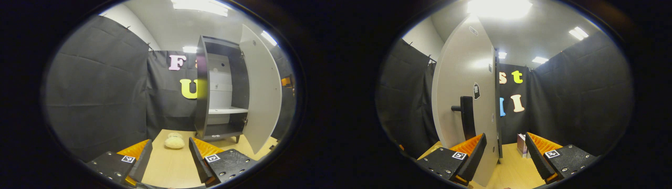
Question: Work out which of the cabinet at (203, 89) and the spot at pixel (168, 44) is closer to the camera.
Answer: cabinet at (203, 89)

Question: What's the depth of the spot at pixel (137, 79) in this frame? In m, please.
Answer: 1.15

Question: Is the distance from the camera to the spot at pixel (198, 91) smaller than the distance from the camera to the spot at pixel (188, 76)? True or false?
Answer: True

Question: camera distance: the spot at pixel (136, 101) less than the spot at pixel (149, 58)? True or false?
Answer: True

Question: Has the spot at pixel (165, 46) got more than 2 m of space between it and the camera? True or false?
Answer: True

